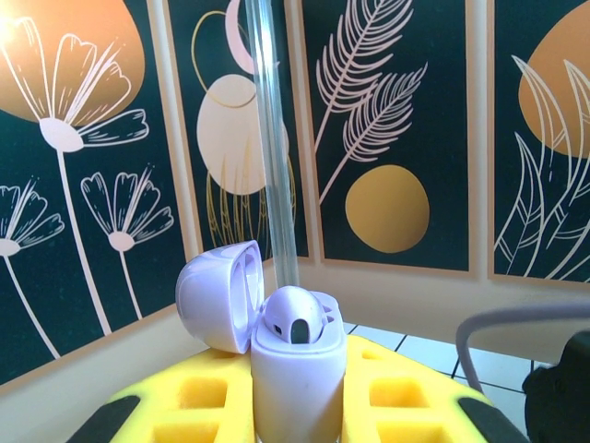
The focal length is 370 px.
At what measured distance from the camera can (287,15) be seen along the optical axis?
0.767m

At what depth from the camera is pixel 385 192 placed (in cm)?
73.3

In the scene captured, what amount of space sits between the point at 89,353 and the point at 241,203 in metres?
0.394

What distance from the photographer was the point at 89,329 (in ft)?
1.736

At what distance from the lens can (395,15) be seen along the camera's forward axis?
2.129 feet

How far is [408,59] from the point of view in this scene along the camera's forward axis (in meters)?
0.653

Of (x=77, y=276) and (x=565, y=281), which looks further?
(x=565, y=281)

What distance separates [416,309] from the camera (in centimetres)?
74.3

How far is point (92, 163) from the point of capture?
0.527m

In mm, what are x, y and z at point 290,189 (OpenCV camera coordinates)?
(-6, -80, 862)

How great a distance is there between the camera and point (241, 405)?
0.198ft

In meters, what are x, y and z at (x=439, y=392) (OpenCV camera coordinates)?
(0.026, 0.030, 0.064)

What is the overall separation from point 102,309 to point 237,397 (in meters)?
0.564

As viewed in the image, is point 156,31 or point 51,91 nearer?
point 51,91

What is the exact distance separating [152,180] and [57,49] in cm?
21.9

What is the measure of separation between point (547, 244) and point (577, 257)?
45 millimetres

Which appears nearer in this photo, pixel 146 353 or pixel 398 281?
pixel 146 353
